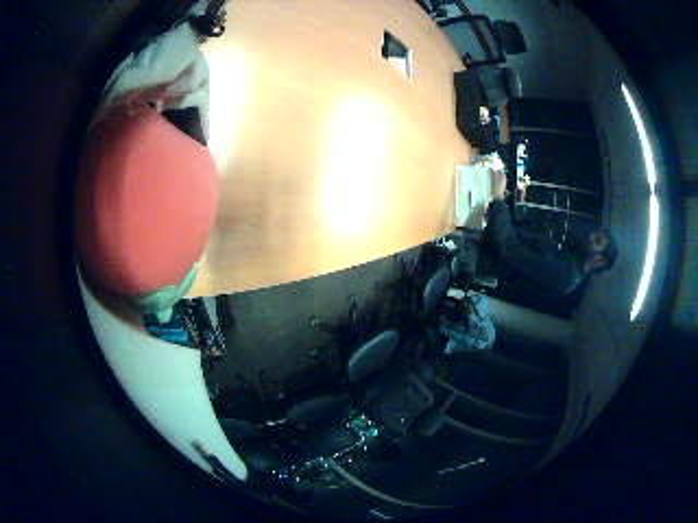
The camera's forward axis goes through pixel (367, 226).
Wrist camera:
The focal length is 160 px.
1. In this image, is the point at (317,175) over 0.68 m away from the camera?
No.
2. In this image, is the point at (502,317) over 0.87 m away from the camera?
Yes.
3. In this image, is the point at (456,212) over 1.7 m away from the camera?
No.
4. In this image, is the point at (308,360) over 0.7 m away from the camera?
Yes.
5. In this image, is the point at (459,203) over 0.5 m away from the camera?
Yes.
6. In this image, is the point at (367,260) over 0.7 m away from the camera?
No.
